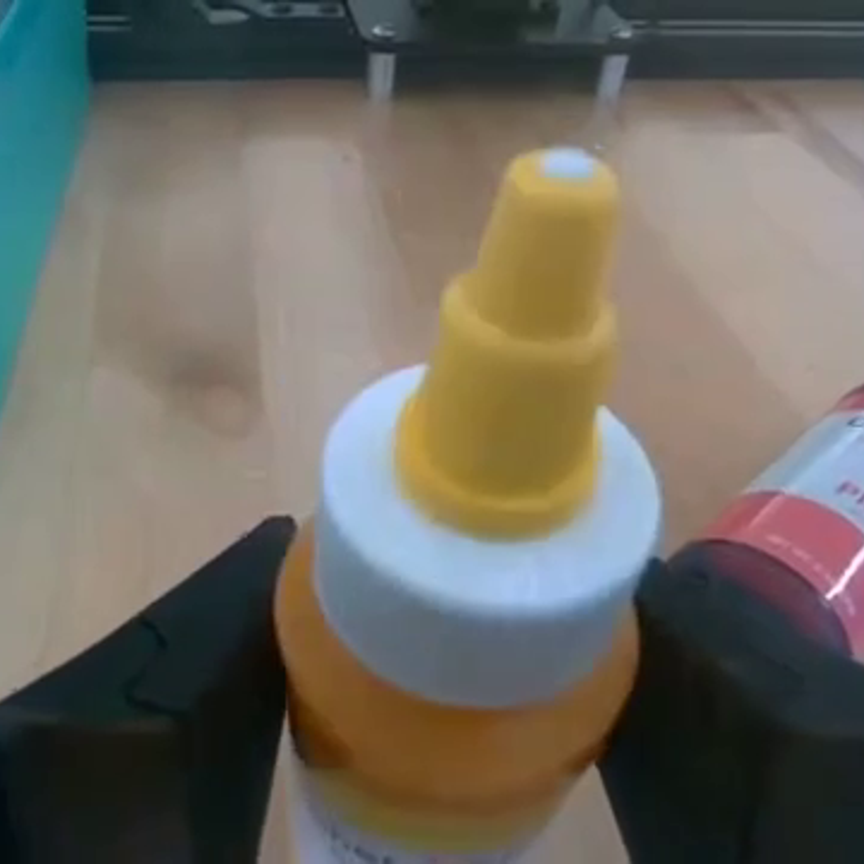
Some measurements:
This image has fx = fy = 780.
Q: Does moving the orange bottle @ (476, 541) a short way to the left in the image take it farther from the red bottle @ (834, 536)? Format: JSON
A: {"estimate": "yes"}
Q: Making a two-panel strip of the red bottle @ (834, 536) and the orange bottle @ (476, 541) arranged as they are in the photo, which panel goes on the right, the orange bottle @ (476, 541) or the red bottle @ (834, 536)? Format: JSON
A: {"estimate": "the red bottle"}
